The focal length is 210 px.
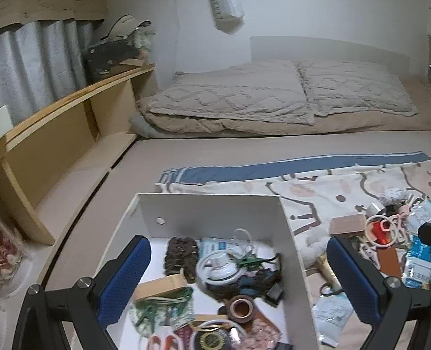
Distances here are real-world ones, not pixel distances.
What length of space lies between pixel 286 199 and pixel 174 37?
3.476ft

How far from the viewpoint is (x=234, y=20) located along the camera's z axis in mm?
924

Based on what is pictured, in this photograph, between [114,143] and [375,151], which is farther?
[114,143]

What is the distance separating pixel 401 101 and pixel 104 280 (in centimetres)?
125.9

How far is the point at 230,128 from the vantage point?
2.706ft

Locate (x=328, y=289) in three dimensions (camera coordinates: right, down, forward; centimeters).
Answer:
(18.3, 19.3, 27.7)

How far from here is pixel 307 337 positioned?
0.168 metres

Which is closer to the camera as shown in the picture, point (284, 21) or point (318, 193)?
point (318, 193)

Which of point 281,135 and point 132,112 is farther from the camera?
point 132,112

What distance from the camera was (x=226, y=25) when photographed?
3.094 ft

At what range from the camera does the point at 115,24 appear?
78.9cm

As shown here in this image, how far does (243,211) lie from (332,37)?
3.882ft

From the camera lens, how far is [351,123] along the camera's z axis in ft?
2.532

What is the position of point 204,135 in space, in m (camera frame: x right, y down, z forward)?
(-0.043, -0.163, 0.855)

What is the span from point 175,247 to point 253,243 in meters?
0.155

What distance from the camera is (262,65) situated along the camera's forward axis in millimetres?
949

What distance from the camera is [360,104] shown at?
0.765 m
